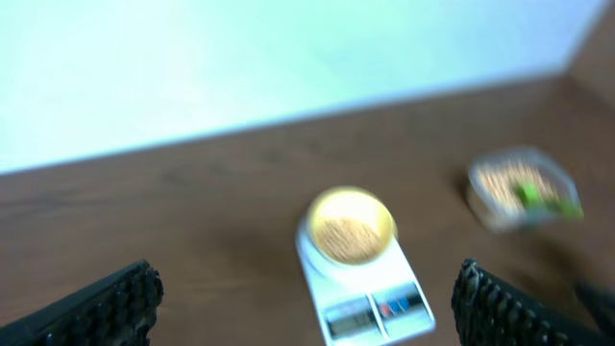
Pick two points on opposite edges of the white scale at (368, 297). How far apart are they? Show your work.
True size: about 15.1 cm
Edge pixels: (312, 292), (407, 263)
Size in pixels = sqrt((407 - 312)^2 + (292 - 263)^2) = 99 px
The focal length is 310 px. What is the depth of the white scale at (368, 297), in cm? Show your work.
Depth = focal length * true size / size in pixels = 310 * 15.1 / 99 = 47.3 cm
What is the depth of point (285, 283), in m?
0.468
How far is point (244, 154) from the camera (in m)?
0.643
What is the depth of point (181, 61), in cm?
54.3
